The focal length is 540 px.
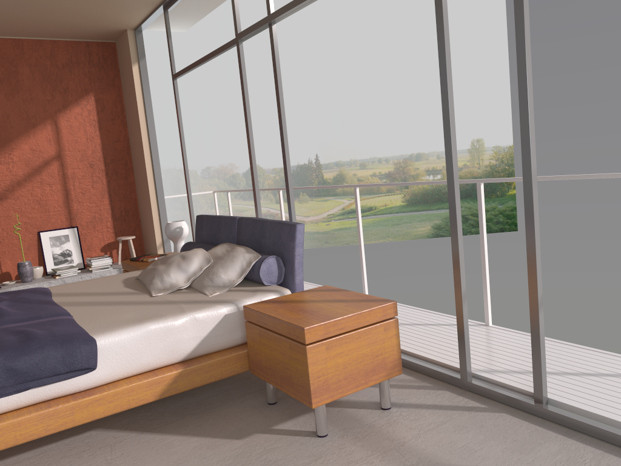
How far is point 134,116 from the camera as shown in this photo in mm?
6862

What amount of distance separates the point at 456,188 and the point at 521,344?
3.88 feet

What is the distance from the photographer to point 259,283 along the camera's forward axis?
3.42 metres

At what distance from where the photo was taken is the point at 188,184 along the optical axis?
238 inches

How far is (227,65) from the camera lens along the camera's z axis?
76.3ft

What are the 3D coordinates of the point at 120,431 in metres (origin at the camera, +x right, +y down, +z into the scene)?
(-1.00, 1.05, 2.84)

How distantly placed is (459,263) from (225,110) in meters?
21.9

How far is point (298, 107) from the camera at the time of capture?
23.2 metres

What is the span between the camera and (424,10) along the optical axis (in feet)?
72.5

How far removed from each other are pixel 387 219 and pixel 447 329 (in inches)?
783

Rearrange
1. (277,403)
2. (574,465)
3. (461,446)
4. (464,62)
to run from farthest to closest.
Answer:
(464,62), (277,403), (461,446), (574,465)

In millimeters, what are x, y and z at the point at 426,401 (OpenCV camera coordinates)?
(611, 885, 2829)

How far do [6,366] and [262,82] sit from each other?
2199 centimetres

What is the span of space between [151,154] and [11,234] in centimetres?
192

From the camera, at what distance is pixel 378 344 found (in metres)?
2.67

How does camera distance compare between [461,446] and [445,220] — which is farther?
[445,220]

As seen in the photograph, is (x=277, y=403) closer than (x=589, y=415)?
No

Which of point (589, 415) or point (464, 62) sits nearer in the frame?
point (589, 415)

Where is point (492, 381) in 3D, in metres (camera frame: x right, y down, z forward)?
(0.96, 0.79, 2.85)

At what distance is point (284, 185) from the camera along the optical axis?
77.7 feet

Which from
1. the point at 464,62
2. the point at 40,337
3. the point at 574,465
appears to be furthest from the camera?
the point at 464,62

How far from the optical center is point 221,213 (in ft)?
79.3

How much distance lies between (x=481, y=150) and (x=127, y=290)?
21090 mm
